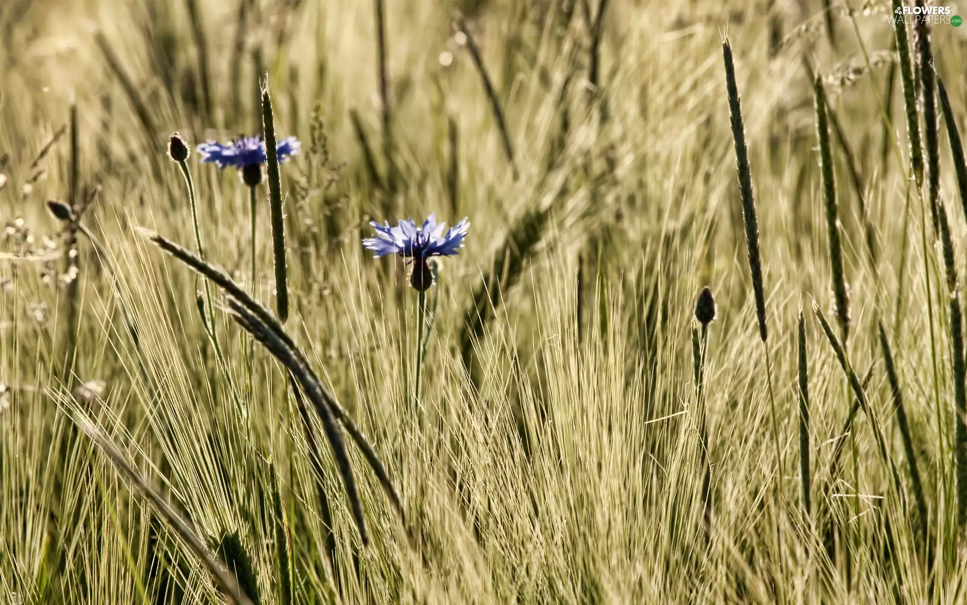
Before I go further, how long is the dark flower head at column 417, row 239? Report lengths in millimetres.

Roughly 38 mm.

